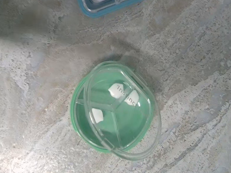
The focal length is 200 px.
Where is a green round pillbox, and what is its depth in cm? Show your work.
Location: (110, 113)
Edge pixels: (91, 145), (145, 84)
Apparent size = √((145 − 91)² + (145 − 84)²) = 81 px
True size ≈ 7.4 cm
Distance from the camera = focal length × true size ÷ apparent size = 200 × 7.4 ÷ 81 = 18.3 cm
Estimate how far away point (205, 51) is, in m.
0.212
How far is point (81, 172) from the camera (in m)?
0.203
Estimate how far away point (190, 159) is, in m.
0.222
